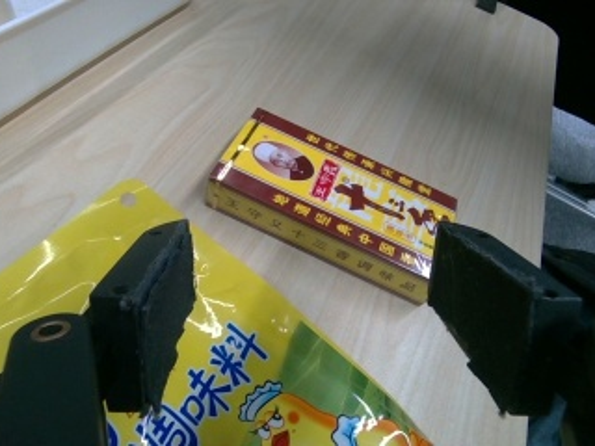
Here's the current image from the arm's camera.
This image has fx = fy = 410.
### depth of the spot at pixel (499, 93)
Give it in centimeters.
34.4 cm

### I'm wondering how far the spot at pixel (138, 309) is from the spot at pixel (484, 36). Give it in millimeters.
434 mm

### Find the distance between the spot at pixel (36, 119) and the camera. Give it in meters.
0.206 m

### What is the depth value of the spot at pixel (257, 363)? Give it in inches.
6.0 in

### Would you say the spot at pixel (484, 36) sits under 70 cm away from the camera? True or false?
true

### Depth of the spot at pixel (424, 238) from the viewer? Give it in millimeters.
198 mm

